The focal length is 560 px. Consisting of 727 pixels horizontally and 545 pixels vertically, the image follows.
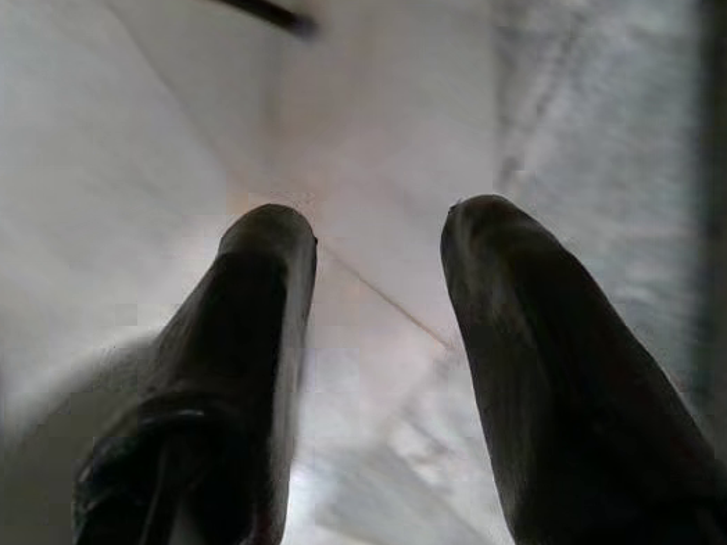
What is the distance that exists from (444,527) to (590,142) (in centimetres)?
49.4

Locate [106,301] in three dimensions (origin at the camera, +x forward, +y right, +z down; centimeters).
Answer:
(62.8, -29.2, 3.3)

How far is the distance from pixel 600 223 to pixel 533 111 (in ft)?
0.51

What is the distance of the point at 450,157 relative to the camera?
65.1 cm

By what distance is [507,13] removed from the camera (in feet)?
2.13

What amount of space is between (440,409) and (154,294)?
0.36 m

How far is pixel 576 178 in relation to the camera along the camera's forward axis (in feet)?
2.18

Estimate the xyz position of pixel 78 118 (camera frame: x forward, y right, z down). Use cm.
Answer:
(61.7, -31.7, -17.1)

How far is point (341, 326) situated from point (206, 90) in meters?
0.31

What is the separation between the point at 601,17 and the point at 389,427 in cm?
54.6

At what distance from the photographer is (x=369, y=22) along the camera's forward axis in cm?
63.4

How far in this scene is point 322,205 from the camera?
0.64 metres

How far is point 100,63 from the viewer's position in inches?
24.21

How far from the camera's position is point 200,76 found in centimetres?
62.2

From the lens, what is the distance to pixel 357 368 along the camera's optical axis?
655mm

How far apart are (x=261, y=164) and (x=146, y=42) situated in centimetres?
18.3

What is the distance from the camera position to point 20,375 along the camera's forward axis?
626mm

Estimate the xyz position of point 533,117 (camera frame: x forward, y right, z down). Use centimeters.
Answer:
(65.8, 19.8, -18.2)
